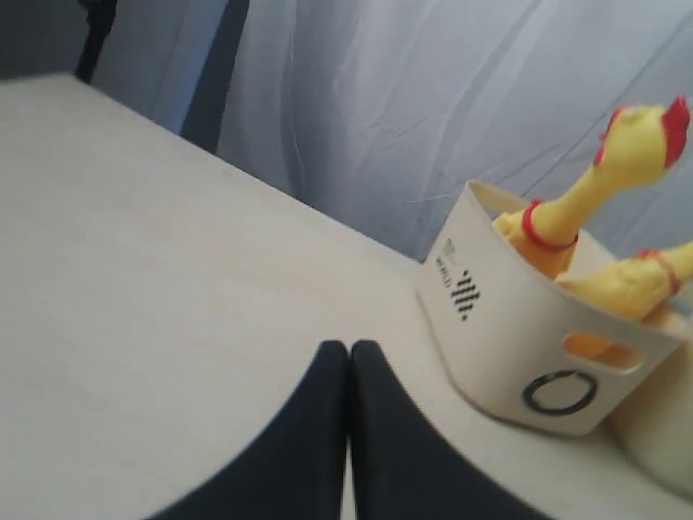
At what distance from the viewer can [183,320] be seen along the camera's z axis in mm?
413

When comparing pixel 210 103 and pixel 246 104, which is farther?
pixel 210 103

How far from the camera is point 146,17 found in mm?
1010

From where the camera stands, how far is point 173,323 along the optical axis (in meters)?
0.41

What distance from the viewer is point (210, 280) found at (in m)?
0.47

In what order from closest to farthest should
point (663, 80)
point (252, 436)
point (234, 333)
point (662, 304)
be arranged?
point (252, 436)
point (234, 333)
point (662, 304)
point (663, 80)

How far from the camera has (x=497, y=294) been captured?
462 mm

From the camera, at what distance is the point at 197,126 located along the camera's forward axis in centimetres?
106.2

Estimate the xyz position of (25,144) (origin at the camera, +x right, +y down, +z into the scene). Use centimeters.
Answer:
(-30.6, -8.7, 51.6)

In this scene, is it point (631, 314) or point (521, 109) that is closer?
point (631, 314)

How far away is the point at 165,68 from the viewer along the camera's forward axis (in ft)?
3.49

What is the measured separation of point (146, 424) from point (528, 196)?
0.64 metres

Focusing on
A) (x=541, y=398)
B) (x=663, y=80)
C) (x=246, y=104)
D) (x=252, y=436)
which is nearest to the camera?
(x=252, y=436)

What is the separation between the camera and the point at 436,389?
19.03 inches

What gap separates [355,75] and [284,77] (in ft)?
0.46

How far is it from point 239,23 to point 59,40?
301 mm

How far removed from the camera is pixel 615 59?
70.6 centimetres

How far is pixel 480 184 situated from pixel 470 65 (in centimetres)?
22.9

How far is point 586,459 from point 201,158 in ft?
1.75

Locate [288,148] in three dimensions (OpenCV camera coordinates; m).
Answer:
(-0.098, -0.150, 0.923)

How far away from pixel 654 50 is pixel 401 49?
328 millimetres

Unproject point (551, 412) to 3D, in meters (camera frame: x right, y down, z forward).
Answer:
(0.183, 0.156, 0.477)

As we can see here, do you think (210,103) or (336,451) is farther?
(210,103)
